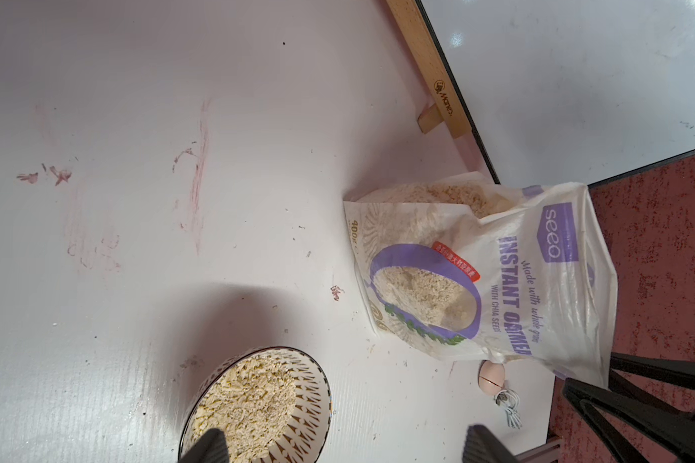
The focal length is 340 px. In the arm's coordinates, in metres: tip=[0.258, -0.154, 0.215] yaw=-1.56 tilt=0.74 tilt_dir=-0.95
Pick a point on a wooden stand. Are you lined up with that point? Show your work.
Wooden stand: at (457, 119)
Going straight down, the gripper lands at: (185, 305)
Error right in the image ~ 0.258 m
Error up in the image ~ 0.161 m
Image right, in the arm's axes = (cos(yaw), sin(yaw)) = (cos(-1.56), sin(-1.56)) = (0.011, -1.000)
Image up, in the arm's axes = (-sin(yaw), cos(yaw)) = (1.000, 0.011)
Move = error right * image right + error up * image up = 0.258 * (0.011, -1.000) + 0.161 * (1.000, 0.011) = (0.164, -0.256) m
Target = tip + move = (0.258, -0.154) + (0.164, -0.256) = (0.422, -0.410) m
Length of the move = sqrt(0.164**2 + (-0.256)**2) = 0.304 m
Lined up (within 0.02 m)? 0.304 >= 0.02, so no
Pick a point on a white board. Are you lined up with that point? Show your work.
White board: at (618, 60)
Going straight down, the gripper lands at: (185, 305)
Error right in the image ~ 0.330 m
Error up in the image ~ 0.196 m
Image right, in the arm's axes = (cos(yaw), sin(yaw)) = (cos(-1.56), sin(-1.56)) = (0.011, -1.000)
Image up, in the arm's axes = (-sin(yaw), cos(yaw)) = (1.000, 0.011)
Move = error right * image right + error up * image up = 0.330 * (0.011, -1.000) + 0.196 * (1.000, 0.011) = (0.200, -0.328) m
Target = tip + move = (0.258, -0.154) + (0.200, -0.328) = (0.458, -0.482) m
Length of the move = sqrt(0.200**2 + (-0.328)**2) = 0.384 m
Lined up (within 0.02 m)? 0.384 >= 0.02, so no
